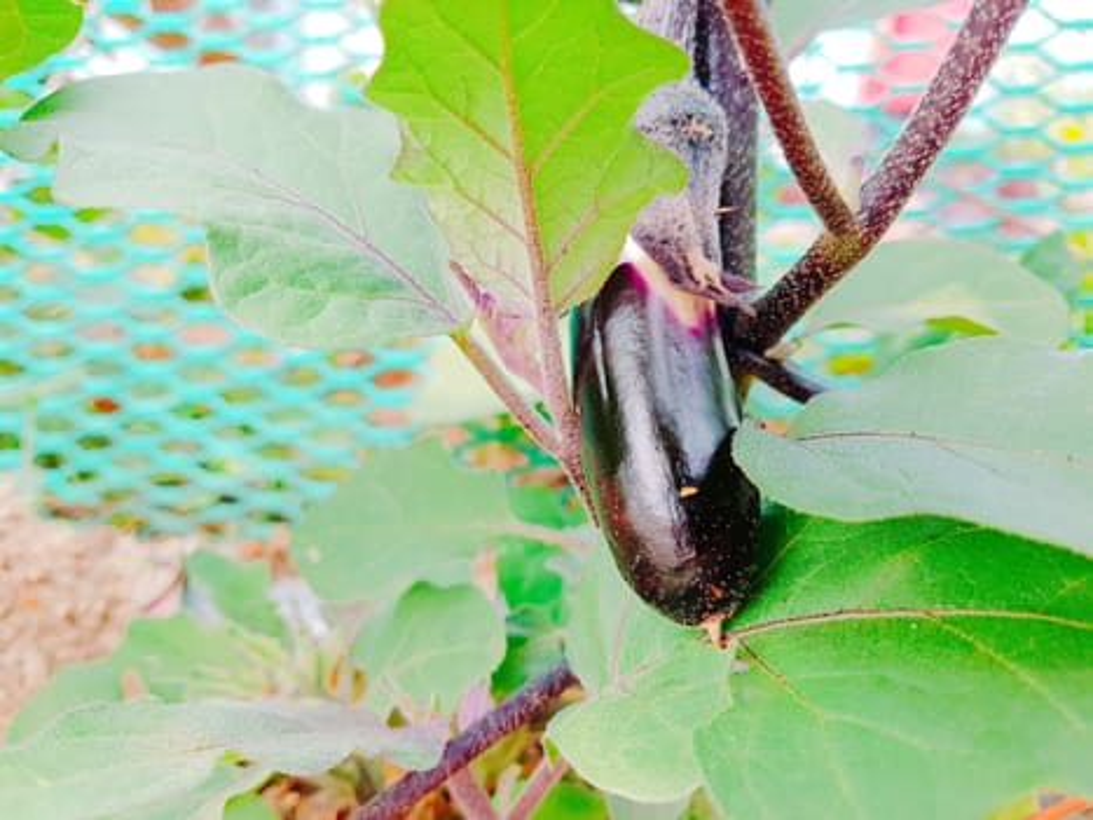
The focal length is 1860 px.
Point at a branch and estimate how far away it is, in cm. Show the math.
Position in the image: (775, 373)
Edges: (726, 347), (822, 392)
Size in the image = sqrt((822 - 726)^2 + (392 - 347)^2) = 106 px
Actual size: about 4.1 cm
Depth = focal length * actual size / size in the image = 1860 * 4.1 / 106 = 71.9 cm
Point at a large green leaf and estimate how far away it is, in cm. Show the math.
Position in the image: (944, 294)
Edges: (832, 289), (1066, 303)
Size in the image = sqrt((1066 - 832)^2 + (303 - 289)^2) = 234 px
Actual size: about 10.6 cm
Depth = focal length * actual size / size in the image = 1860 * 10.6 / 234 = 84.3 cm
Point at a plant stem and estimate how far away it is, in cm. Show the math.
Position in the image: (558, 390)
Edges: (537, 275), (590, 514)
Size in the image = sqrt((590 - 537)^2 + (514 - 275)^2) = 245 px
Actual size: about 8.8 cm
Depth = focal length * actual size / size in the image = 1860 * 8.8 / 245 = 66.8 cm
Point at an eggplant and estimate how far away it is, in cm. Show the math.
Position in the image: (663, 443)
Edges: (626, 265), (700, 622)
Size in the image = sqrt((700 - 626)^2 + (622 - 265)^2) = 365 px
Actual size: about 12.5 cm
Depth = focal length * actual size / size in the image = 1860 * 12.5 / 365 = 63.7 cm
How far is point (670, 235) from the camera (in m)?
0.649
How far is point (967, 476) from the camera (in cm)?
58.6
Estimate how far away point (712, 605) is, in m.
0.649
